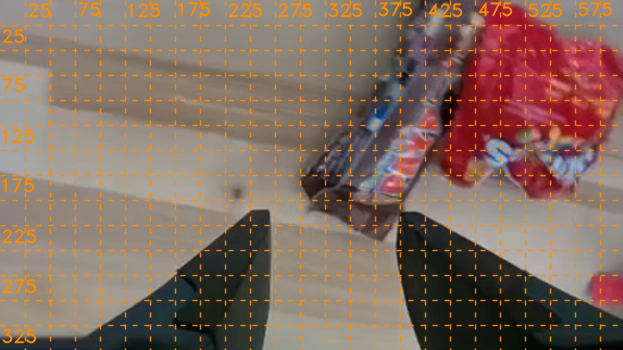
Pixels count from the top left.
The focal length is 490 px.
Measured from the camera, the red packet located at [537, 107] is 6.3 inches away.
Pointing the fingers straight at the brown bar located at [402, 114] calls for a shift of 0.9 inches right and 0.4 inches up.
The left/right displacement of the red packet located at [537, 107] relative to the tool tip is 2.6 inches right.
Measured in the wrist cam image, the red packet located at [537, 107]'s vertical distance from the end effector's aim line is 0.6 inches up.
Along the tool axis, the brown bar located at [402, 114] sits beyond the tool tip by 2.4 inches.
